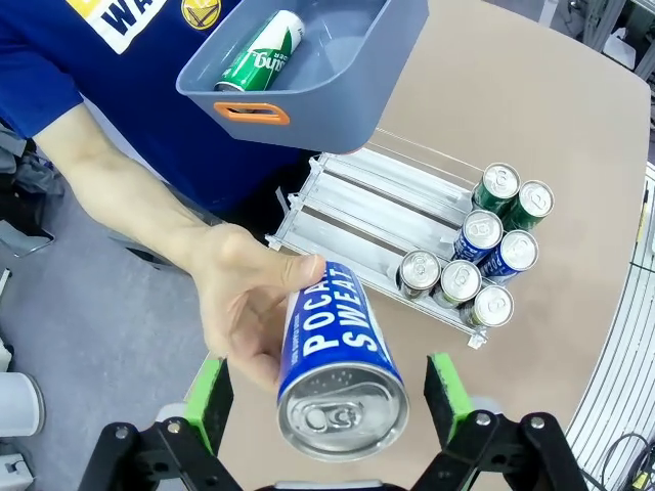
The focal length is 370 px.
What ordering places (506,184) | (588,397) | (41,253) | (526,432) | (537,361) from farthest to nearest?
(41,253) → (588,397) → (537,361) → (506,184) → (526,432)

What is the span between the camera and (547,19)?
1231 mm

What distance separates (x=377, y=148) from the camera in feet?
2.071

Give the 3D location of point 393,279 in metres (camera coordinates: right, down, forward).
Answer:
(0.092, 0.029, 0.570)

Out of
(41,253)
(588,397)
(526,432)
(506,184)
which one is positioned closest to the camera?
(526,432)

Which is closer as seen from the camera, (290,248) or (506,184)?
(506,184)

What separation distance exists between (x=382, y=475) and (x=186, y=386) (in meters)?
1.292

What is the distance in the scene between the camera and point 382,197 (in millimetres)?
610

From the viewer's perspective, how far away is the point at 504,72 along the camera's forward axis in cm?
62.8

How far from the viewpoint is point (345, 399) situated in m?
0.141

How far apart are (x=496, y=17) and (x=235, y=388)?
950 millimetres

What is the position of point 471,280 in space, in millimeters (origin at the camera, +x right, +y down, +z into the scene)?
(170, 24, 438)

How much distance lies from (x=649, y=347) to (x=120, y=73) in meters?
1.080

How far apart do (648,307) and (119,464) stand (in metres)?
0.927

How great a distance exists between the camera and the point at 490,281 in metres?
0.500

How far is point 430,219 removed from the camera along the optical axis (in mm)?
587

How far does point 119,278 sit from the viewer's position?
5.644 feet

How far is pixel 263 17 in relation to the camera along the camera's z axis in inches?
13.66

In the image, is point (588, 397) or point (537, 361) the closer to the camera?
point (537, 361)

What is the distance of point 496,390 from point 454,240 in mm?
246

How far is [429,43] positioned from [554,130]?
314 millimetres

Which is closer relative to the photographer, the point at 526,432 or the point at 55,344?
the point at 526,432

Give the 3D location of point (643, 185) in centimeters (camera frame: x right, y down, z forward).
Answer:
(61.0, -14.9, 53.5)
